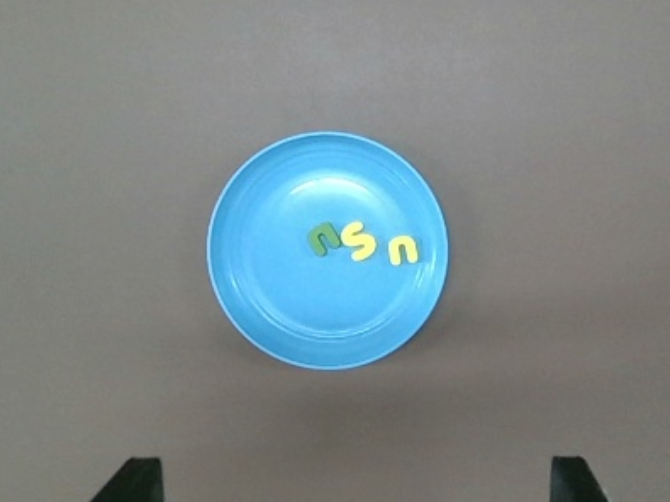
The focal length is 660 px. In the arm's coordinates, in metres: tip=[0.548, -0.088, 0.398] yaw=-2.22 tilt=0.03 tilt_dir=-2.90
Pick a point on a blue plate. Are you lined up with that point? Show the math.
Blue plate: pixel (329, 236)
Going straight down, the gripper lands at: (379, 248)
Offset right in the picture ≈ -0.042 m
Offset up in the picture ≈ 0.011 m
Picture right, in the arm's axes = (cos(yaw), sin(yaw)) = (cos(-2.22), sin(-2.22)) = (-0.605, -0.797)
Picture up, in the arm's axes = (-sin(yaw), cos(yaw)) = (0.797, -0.605)
Move = offset right · picture right + offset up · picture up = -0.042 · (-0.605, -0.797) + 0.011 · (0.797, -0.605) = (0.034, 0.027) m
Target = tip + move = (0.548, -0.088) + (0.034, 0.027) = (0.582, -0.061) m
Length of the move = √(0.034² + 0.027²) = 0.043 m
Lined up (within 0.02 m)? 0.043 ≥ 0.02, so no
